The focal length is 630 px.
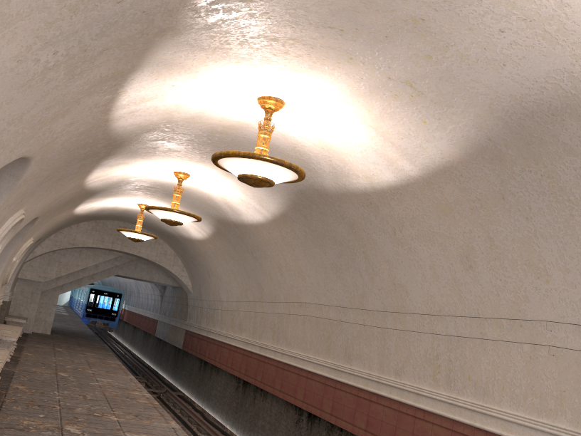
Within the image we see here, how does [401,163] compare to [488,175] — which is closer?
[488,175]

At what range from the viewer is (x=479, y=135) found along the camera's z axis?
18.4 feet

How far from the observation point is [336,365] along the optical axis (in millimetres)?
10277

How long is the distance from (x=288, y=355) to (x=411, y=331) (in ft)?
14.8

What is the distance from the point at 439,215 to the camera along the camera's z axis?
23.0 feet

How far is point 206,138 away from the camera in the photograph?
869 cm

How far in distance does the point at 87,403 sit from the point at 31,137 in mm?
5520

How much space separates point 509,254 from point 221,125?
381 centimetres

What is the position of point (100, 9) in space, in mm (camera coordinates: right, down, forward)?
(-1077, -1177, 3621)

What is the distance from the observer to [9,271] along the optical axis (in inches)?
549

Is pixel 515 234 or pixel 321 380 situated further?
pixel 321 380

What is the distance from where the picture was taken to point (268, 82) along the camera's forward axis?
6.28m

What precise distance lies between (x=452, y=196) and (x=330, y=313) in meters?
4.58

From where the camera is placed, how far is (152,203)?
15.3 meters

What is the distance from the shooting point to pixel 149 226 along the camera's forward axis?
1944 cm

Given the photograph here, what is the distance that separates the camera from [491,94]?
5089 mm

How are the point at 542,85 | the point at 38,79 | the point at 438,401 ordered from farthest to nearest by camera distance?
the point at 438,401 → the point at 542,85 → the point at 38,79

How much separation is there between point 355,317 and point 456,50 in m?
5.75

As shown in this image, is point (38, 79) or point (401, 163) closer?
point (38, 79)

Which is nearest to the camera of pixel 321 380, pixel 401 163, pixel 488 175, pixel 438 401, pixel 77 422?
pixel 488 175

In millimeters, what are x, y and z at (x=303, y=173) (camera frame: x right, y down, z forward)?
(137, -458, 6530)

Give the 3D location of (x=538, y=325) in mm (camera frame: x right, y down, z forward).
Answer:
(2429, 1049, 6129)

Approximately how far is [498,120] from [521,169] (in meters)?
0.54
